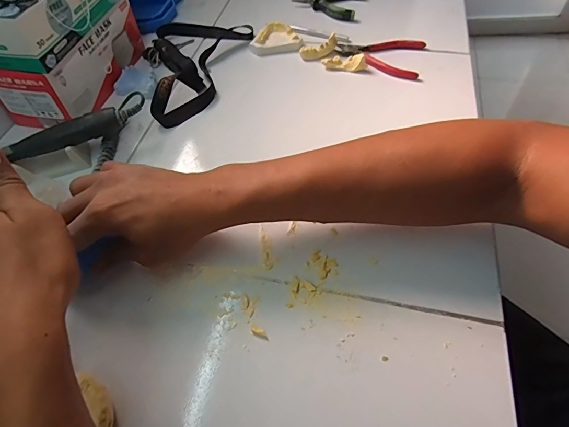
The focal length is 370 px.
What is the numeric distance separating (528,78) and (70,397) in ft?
6.780

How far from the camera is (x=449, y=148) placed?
10.97 inches

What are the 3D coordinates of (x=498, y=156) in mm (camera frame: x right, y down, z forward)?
(152, -41, 273)

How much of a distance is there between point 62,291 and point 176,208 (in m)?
0.111

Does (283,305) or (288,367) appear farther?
(283,305)

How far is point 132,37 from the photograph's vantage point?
1.783ft

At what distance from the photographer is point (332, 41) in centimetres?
53.3

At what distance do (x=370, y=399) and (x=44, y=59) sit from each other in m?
0.459

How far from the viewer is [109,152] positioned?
0.432 m

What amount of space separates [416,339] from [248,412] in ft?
0.480

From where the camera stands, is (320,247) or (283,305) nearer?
(283,305)

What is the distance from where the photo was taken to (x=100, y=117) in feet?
1.338

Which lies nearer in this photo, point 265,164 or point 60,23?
point 265,164

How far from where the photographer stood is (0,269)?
0.625 ft

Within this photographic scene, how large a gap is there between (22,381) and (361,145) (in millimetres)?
271

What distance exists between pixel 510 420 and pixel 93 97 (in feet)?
1.792

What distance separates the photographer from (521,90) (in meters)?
1.709

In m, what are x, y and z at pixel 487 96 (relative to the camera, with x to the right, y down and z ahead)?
(0.890, -0.516, 1.685)

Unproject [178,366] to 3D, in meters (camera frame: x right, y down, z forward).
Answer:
(-0.089, 0.128, 0.302)

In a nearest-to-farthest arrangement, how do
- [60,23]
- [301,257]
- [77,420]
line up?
[77,420] → [301,257] → [60,23]

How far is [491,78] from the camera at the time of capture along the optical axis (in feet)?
5.572

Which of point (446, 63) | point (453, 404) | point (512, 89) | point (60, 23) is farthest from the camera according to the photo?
point (512, 89)

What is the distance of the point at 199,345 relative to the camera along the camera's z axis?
1.017 feet
